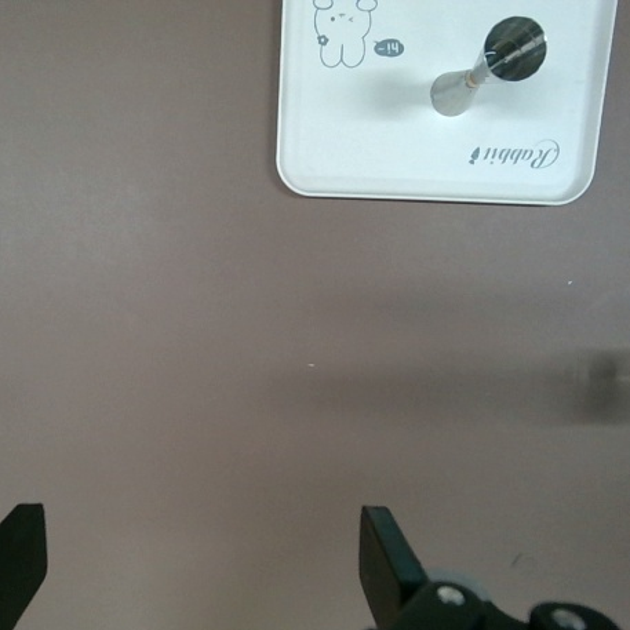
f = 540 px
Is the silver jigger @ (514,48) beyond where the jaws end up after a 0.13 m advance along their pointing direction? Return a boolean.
true

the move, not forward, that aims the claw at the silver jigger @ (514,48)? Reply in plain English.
That's 0.218 m to the right and 0.256 m up.

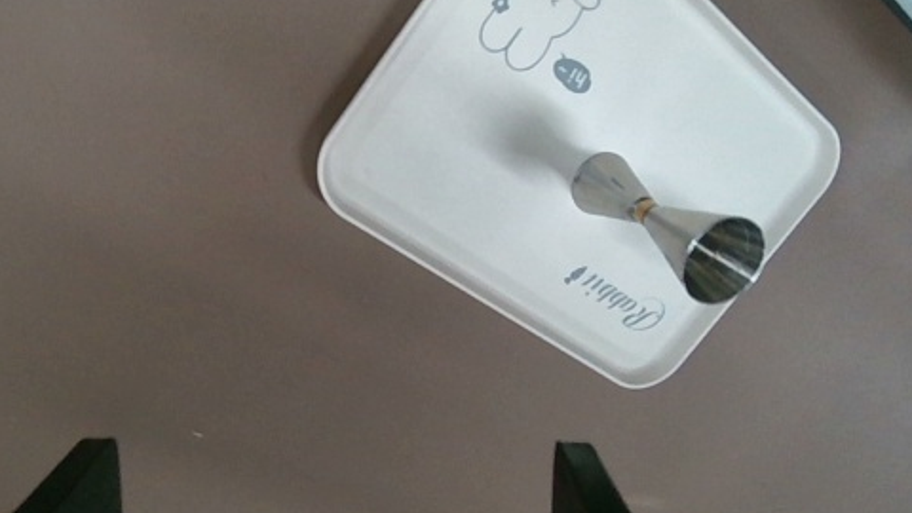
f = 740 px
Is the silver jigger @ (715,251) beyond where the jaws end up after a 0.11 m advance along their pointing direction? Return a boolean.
true

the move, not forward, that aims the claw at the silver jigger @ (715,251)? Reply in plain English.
That's 0.171 m to the right and 0.024 m up.

